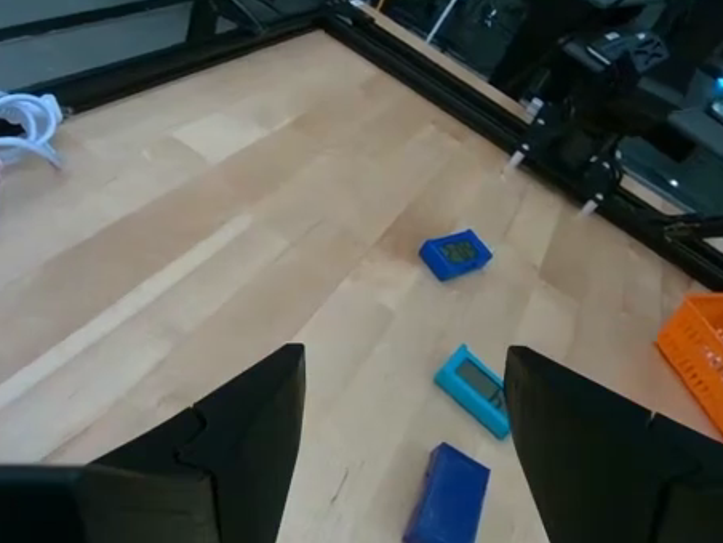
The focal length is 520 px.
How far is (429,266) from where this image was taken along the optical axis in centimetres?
44.9

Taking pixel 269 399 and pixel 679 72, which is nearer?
pixel 269 399

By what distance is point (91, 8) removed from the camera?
2123 mm

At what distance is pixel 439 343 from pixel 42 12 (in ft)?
7.47

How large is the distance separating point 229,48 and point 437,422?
42.7 centimetres

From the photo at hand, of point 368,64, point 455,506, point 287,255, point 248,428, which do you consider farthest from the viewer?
point 368,64

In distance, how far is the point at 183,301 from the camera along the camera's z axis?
1.068ft

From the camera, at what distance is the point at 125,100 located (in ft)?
1.42

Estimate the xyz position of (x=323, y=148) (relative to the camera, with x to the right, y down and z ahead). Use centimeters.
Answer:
(-3.7, -12.0, 50.5)

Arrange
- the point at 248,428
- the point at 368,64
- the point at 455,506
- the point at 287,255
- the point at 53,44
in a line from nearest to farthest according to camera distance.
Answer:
the point at 248,428, the point at 455,506, the point at 287,255, the point at 368,64, the point at 53,44

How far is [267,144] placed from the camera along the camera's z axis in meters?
0.47

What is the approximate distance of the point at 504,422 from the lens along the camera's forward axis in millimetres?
352

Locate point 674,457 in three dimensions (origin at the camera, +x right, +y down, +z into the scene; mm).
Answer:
(37, 22, 62)

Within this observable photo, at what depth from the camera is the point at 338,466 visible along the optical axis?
0.30 metres

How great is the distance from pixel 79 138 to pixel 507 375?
1.263 feet

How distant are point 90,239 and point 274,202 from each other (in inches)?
5.69

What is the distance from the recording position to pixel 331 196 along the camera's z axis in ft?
1.51

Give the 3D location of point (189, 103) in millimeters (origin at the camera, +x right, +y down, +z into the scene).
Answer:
(-156, -152, 466)

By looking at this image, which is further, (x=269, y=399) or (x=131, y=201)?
(x=131, y=201)

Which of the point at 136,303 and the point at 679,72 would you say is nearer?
the point at 136,303

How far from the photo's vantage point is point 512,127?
690 mm

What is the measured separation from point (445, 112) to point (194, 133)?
0.35 metres

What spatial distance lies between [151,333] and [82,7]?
7.691ft
